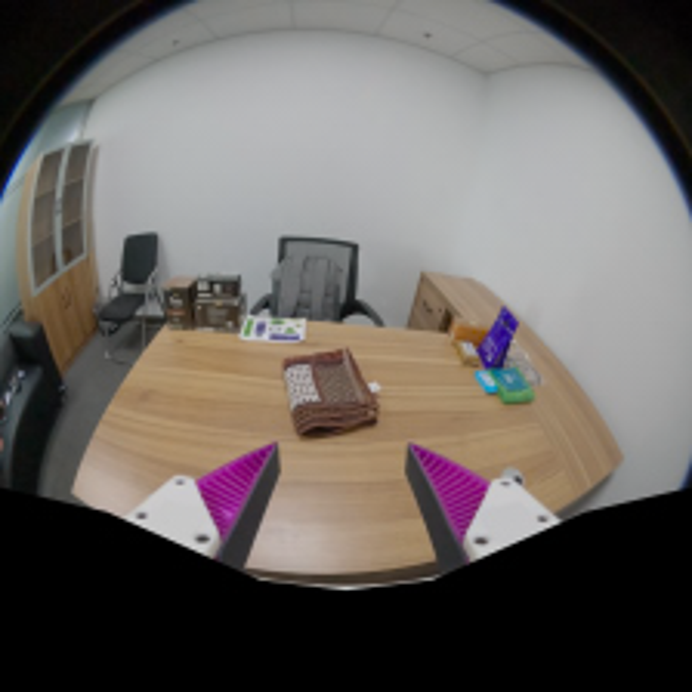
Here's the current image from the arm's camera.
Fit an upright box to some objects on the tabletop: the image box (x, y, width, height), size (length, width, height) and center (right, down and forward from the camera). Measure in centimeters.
- brown folded cloth: [284, 349, 93, 87], [19.2, 17.3, 5.3], [-4.3, 10.2, 58.0] cm

